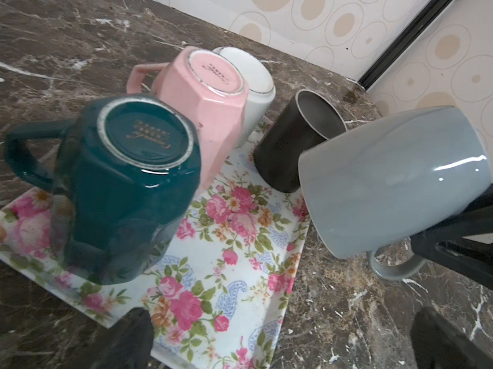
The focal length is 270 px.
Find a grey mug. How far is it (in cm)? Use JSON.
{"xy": [399, 174], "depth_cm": 15.6}
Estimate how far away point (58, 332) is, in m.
0.17
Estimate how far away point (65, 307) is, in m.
0.18
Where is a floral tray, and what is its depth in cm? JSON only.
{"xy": [214, 294], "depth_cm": 23.0}
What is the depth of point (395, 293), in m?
0.37
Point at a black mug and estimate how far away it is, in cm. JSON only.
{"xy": [309, 122], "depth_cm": 28.1}
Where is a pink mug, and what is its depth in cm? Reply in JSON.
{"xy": [201, 85], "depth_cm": 19.0}
